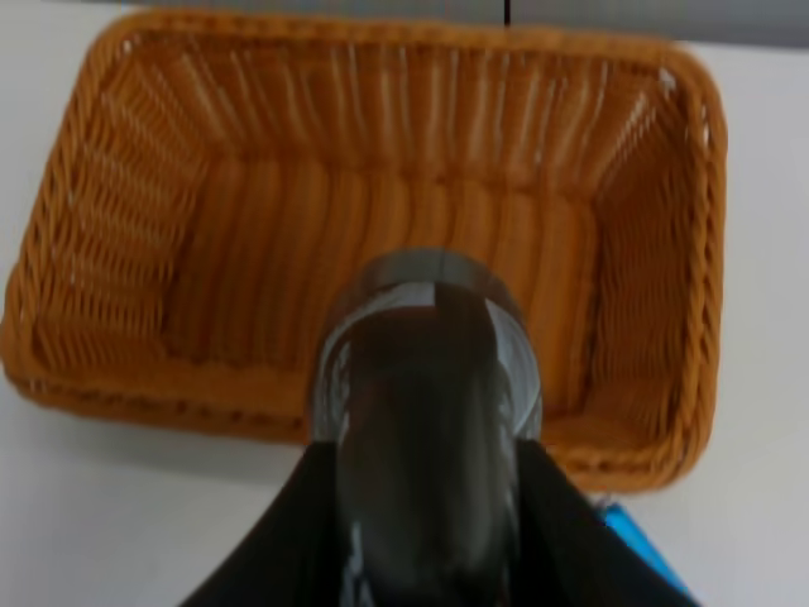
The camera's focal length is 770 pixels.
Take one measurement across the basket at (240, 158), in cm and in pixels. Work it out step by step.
True size ≈ 28.7 cm
Edge pixels: (35, 206), (721, 274)
Size in pixels = √((721 − 35)² + (274 − 206)²) = 689 px
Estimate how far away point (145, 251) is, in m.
0.395
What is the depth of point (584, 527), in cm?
9.1
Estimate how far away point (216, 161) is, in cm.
42.8
